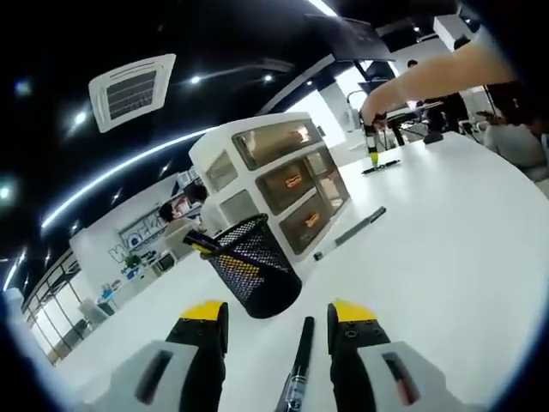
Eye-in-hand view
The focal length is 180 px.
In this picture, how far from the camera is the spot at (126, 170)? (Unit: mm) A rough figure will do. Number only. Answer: 2834
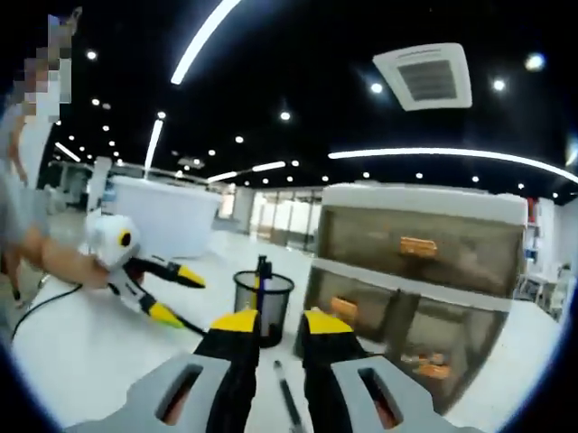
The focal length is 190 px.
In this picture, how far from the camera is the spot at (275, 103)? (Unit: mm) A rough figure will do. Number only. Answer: 2445
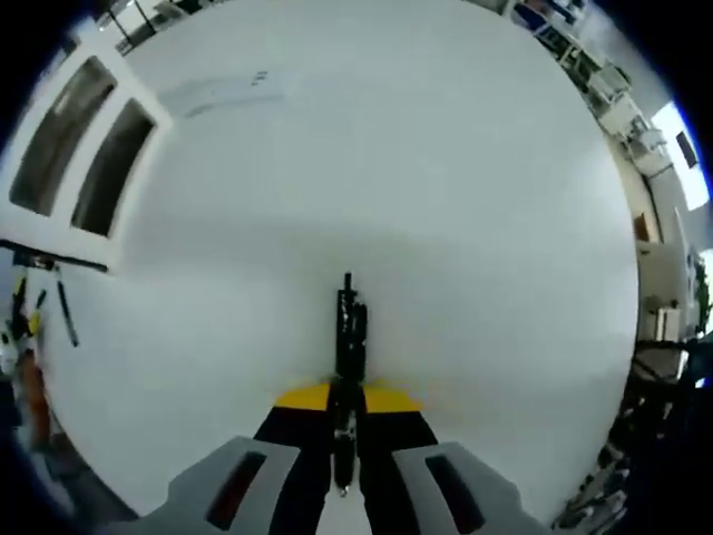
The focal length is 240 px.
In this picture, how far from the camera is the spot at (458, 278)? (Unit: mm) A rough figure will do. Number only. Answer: 146
